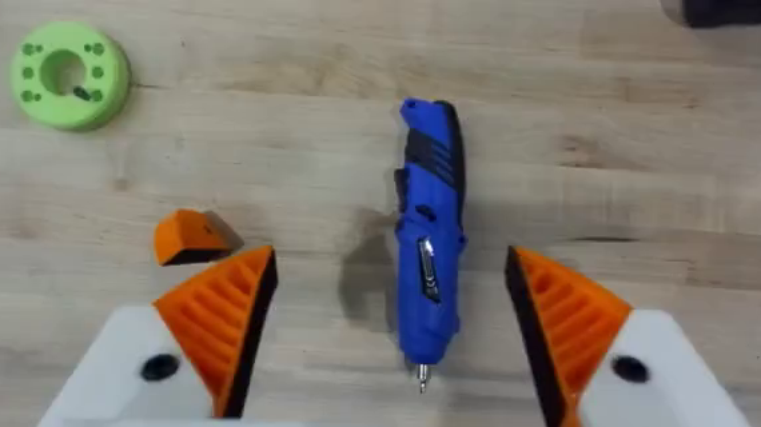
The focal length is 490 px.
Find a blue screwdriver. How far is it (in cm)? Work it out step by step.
Pixel: (431, 175)
Endpoints: (428, 101), (433, 364)
Span in pixels = sqrt((433 - 428)^2 + (364 - 101)^2) = 263 px
Physical span: about 20.1 cm
Depth = focal length * physical span / span in pixels = 490 * 20.1 / 263 = 37.4 cm
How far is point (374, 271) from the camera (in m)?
0.409
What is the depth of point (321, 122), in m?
0.411
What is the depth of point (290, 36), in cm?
41.3
